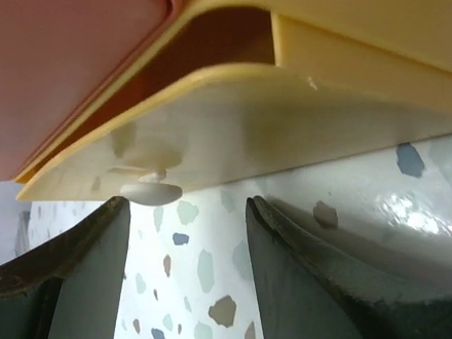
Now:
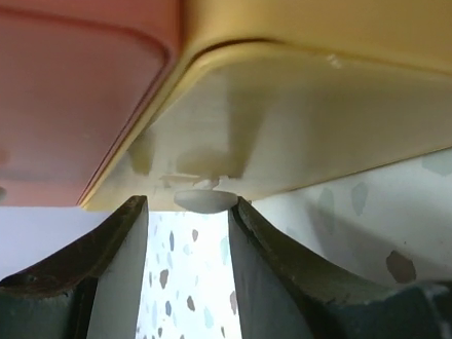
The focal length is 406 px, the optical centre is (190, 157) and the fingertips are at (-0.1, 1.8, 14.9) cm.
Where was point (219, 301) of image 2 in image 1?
[152, 267]
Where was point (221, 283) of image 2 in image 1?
[154, 250]
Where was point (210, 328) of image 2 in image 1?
[142, 293]
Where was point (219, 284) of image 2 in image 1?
[152, 251]
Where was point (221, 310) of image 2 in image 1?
[153, 275]
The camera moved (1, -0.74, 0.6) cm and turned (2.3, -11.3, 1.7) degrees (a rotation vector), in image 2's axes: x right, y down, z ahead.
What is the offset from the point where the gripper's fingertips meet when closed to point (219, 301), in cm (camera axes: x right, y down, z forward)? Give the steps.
Match in image 1: (152, 267)
Lens distortion: small
With the camera's turn undone = (152, 267) rotated by (-2.3, 11.3, -1.7) degrees = (236, 285)
Disparity in x = 236 - 219 = 17 px
Pixels from centre = 236 - 190 = 46 px
Depth = (focal length · move right - pixels from centre · move ahead) / disparity = (406 · 1 - 46 · 0.6) / 17 = (406 - 27.6) / 17 = 378.4 / 17 = 22.3 cm
Right of the camera = (x - centre x) · depth / focal length = (219 - 190) · 22.3 / 406 = 1.6 cm
Down from the camera = (y - centre y) · depth / focal length = (301 - 157) · 22.3 / 406 = 7.9 cm
Offset = (right, down, depth) - fingertips = (1.6, 7.9, 22.3) - (-0.1, 1.8, 14.9) = (1.7, 6.1, 7.4) cm
Is that point where the fingertips would close? no
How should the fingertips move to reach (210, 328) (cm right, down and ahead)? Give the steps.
Match in image 1: (142, 293)
Lens distortion: small
With the camera's turn undone = (142, 293) rotated by (-2.3, 11.3, -1.7) degrees = (227, 311)
Disparity in x = 227 - 210 = 17 px
Pixels from centre = 227 - 190 = 37 px
Depth = (focal length · move right - pixels from centre · move ahead) / disparity = (406 · 1 - 37 · 0.6) / 17 = (406 - 22.2) / 17 = 383.8 / 17 = 22.6 cm
Right of the camera = (x - centre x) · depth / focal length = (210 - 190) · 22.6 / 406 = 1.1 cm
Down from the camera = (y - centre y) · depth / focal length = (328 - 157) · 22.6 / 406 = 9.5 cm
Offset = (right, down, depth) - fingertips = (1.1, 9.5, 22.6) - (-0.1, 1.8, 14.9) = (1.2, 7.7, 7.7) cm
Is that point where the fingertips would close? no
